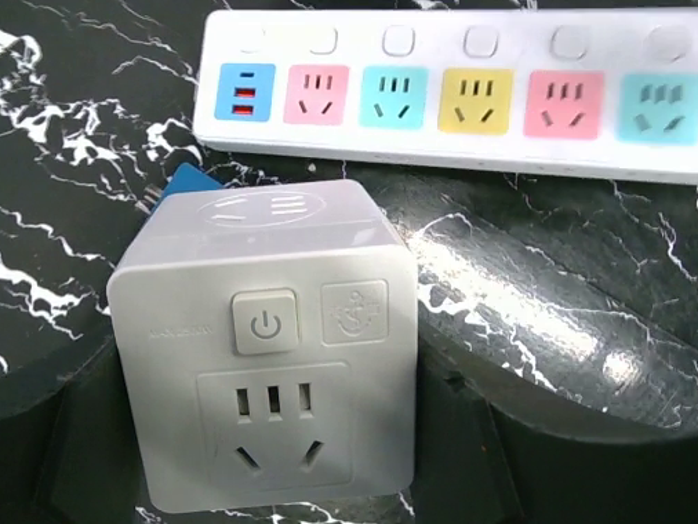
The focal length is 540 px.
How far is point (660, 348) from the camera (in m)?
0.313
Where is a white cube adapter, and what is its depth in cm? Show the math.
Position in the image: (262, 301)
Endpoints: (122, 358), (416, 331)
Apparent span = √((416 − 122)² + (358 − 331)²) = 295 px
Physical span ≈ 5.8 cm
Depth = focal length × physical span ÷ apparent span = 540 × 5.8 ÷ 295 = 10.6 cm
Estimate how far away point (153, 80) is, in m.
0.350
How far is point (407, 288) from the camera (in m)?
0.101
